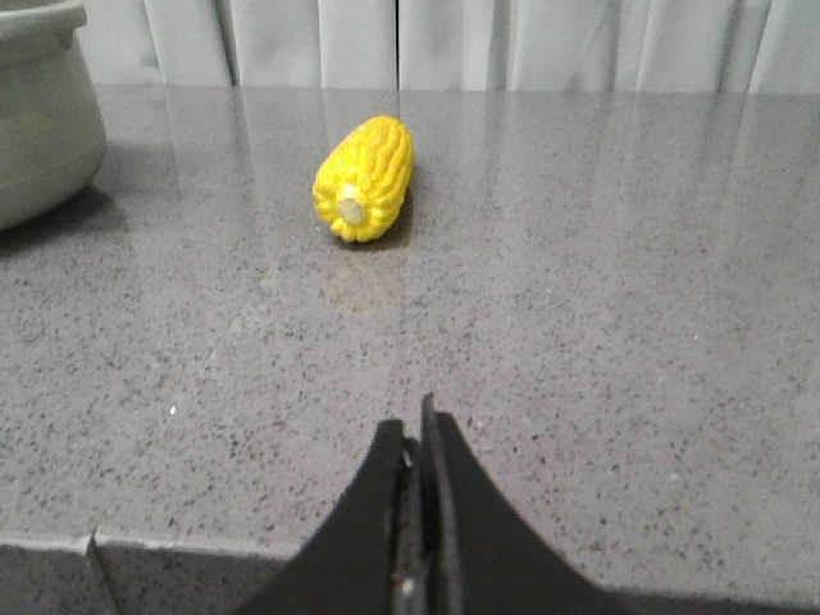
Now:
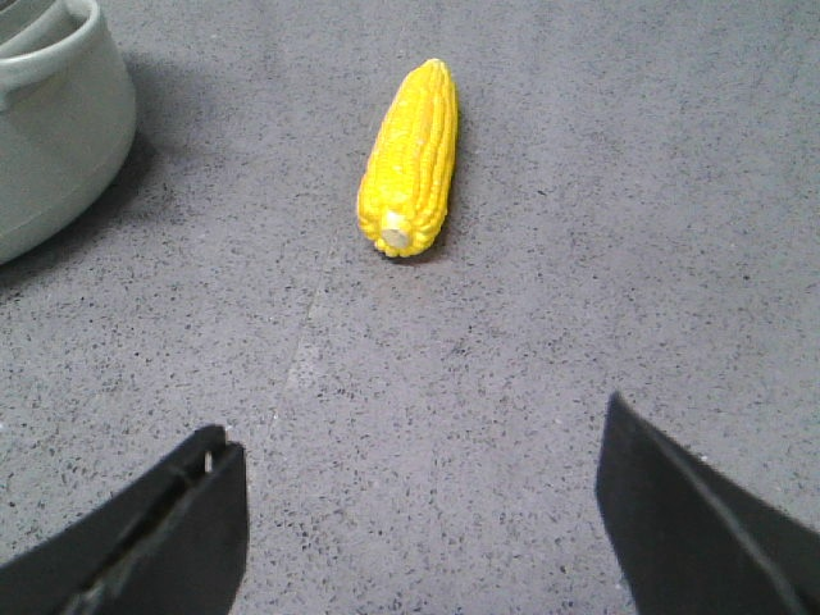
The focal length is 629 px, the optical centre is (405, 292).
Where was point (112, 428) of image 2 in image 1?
[22, 368]
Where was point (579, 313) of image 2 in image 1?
[541, 276]
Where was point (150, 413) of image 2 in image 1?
[70, 356]
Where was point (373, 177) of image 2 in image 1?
[329, 160]
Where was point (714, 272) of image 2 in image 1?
[671, 248]
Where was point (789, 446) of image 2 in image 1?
[779, 358]
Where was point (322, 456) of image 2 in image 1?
[263, 382]
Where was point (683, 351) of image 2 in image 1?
[651, 298]
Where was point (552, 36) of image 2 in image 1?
[498, 128]
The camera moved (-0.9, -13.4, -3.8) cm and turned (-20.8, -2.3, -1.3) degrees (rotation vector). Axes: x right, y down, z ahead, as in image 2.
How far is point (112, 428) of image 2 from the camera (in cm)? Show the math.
In image 1: (22, 368)
Lens distortion: small
Corrected for the turn = (22, 368) rotated by (20.8, 2.3, 1.3) degrees = (48, 129)
Parallax in y = 129 − 428 = -299 px
Pixels from centre = 129 − 292 = -163 px
Depth = (focal length × move down − pixels from centre × move ahead) / parallax = (629 × (-13.4) − (-163) × (-3.8)) / (-299) = (-8428.6 − 619.4) / (-299) = -9048 / (-299) = 30.3 cm
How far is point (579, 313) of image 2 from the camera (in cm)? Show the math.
In image 1: (541, 276)
Lens distortion: small
Corrected for the turn = (541, 276) rotated by (20.8, 2.3, 1.3) degrees = (583, 37)
Parallax in y = 37 − 313 = -276 px
Pixels from centre = 37 − 292 = -255 px
Depth = (focal length × move down − pixels from centre × move ahead) / parallax = (629 × (-13.4) − (-255) × (-3.8)) / (-276) = (-8428.6 − 969) / (-276) = -9397.6 / (-276) = 34.0 cm
